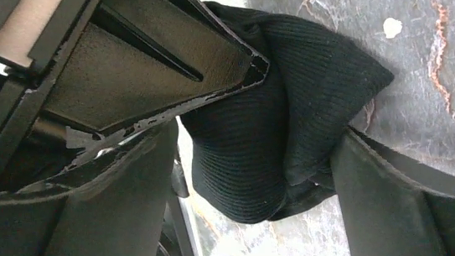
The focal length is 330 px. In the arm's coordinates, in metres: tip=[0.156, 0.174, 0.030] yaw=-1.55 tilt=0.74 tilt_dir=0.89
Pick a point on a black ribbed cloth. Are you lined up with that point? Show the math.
Black ribbed cloth: at (264, 141)
Spot straight below the gripper: (252, 125)
Error right in the image: about 0.009 m
Error up in the image: about -0.003 m
Image right, in the arm's axes = (cos(yaw), sin(yaw)) = (cos(-1.55), sin(-1.55)) = (0.021, -1.000)
Image up, in the arm's axes = (-sin(yaw), cos(yaw)) = (1.000, 0.021)
Move = error right * image right + error up * image up = 0.009 * (0.021, -1.000) + (-0.003) * (1.000, 0.021) = (-0.003, -0.009) m
Goal = tip + move = (0.156, 0.174) + (-0.003, -0.009) = (0.153, 0.165) m
Length of the move = sqrt((-0.003)^2 + (-0.009)^2) = 0.009 m
Lined up (within 0.02 m)? 0.009 < 0.02, so yes
